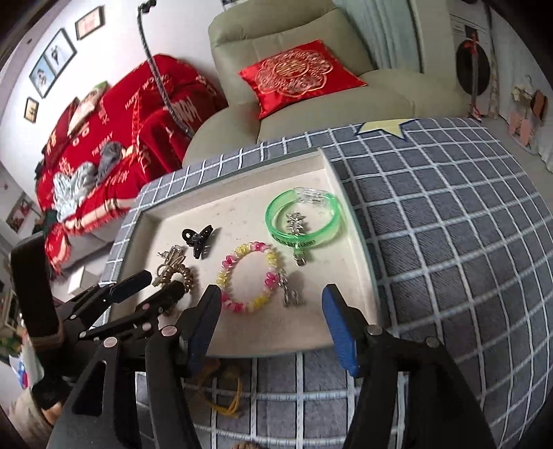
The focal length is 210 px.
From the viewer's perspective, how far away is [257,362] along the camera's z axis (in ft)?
0.513

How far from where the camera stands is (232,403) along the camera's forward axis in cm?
13.7

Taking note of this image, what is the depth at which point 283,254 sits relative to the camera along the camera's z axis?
8.05 inches

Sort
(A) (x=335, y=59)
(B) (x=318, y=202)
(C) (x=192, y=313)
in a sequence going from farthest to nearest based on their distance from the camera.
1. (A) (x=335, y=59)
2. (B) (x=318, y=202)
3. (C) (x=192, y=313)

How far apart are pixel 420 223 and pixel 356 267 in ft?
0.277

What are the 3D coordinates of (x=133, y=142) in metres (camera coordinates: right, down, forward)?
(-0.695, -0.474, 0.842)

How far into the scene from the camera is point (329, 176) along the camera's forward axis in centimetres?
23.3

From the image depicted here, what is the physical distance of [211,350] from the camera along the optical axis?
172mm

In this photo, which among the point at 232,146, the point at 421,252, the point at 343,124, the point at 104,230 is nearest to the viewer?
the point at 421,252

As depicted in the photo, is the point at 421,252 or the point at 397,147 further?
the point at 397,147

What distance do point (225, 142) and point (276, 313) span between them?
52.7 centimetres

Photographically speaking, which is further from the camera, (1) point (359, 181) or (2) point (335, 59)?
(2) point (335, 59)

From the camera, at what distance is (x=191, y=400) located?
0.148 metres

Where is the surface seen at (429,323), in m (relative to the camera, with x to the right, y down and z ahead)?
(0.127, 0.070, 0.124)

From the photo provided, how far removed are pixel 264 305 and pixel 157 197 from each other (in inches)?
13.06

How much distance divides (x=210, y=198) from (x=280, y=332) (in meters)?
0.205

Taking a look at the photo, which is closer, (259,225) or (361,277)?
(361,277)

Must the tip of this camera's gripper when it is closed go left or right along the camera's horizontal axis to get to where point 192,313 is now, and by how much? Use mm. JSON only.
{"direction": "left", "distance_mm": 37}

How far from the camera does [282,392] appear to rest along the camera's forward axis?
0.445 feet

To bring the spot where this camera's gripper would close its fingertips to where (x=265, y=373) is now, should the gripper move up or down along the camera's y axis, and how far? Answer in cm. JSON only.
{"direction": "down", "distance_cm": 7.7}

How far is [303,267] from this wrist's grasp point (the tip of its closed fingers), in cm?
6.9

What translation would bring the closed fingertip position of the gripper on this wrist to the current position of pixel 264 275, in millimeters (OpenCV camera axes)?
(-7, 1, 69)

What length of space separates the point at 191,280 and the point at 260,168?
0.157 meters

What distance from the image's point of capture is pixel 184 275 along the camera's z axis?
220 millimetres

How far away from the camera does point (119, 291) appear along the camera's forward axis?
0.180 metres

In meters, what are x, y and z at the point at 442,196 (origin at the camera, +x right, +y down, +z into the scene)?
(0.193, -0.045, 0.178)

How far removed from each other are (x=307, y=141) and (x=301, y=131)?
0.252 metres
